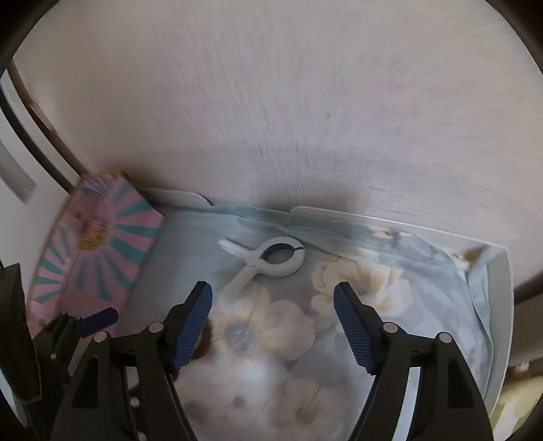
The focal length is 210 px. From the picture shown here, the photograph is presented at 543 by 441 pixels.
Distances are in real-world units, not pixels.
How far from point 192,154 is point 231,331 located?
17.3 cm

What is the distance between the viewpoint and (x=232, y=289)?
0.682ft

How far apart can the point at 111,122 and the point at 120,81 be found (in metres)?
0.07

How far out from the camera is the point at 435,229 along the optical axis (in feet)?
0.48

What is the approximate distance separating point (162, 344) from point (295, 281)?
151 mm

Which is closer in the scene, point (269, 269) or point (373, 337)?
point (373, 337)

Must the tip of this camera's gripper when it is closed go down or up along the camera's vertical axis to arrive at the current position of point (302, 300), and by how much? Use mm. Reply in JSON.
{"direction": "down", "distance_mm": 31}

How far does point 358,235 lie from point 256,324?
0.13 metres

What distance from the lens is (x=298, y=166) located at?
0.498 ft

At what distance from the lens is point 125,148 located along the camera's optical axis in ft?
0.62

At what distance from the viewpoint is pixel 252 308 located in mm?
194

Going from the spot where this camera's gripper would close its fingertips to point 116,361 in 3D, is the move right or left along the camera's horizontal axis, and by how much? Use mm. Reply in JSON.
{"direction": "left", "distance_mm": 63}

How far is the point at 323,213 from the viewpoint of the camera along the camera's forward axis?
189 millimetres

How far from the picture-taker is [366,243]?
18.8cm

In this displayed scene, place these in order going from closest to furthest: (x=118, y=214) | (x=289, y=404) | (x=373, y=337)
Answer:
(x=373, y=337) → (x=289, y=404) → (x=118, y=214)

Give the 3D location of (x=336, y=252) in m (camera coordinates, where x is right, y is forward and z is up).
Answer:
(0.065, 0.196, -0.023)

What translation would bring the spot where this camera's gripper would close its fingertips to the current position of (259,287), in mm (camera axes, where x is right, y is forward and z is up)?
(-12, 74, -22)

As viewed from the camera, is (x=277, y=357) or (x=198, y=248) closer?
(x=277, y=357)

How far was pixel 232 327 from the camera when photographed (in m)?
0.19

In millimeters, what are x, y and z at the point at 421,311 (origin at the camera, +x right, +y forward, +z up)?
(151, 154, -82)

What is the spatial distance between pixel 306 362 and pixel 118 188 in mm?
279

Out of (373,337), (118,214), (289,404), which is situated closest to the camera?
(373,337)

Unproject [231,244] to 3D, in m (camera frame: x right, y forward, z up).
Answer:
(-0.043, 0.230, -0.016)

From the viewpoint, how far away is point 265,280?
206mm

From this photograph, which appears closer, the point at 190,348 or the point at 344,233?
the point at 190,348

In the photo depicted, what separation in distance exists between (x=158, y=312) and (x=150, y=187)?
16.7 centimetres

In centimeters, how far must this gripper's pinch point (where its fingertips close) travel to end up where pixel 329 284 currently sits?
8.4
